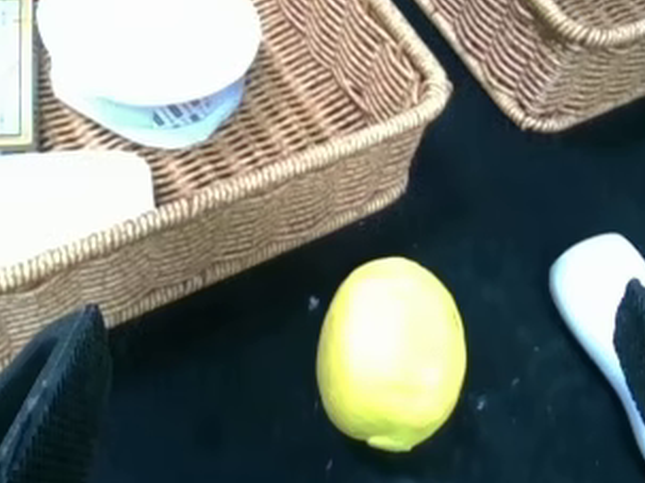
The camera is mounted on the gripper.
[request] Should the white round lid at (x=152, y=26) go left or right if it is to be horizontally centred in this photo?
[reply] right
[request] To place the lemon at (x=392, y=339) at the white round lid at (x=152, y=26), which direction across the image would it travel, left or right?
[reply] left
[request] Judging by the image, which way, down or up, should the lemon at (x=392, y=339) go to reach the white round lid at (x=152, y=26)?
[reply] up
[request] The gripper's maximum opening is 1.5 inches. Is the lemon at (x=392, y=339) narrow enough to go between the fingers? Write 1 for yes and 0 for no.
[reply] 0
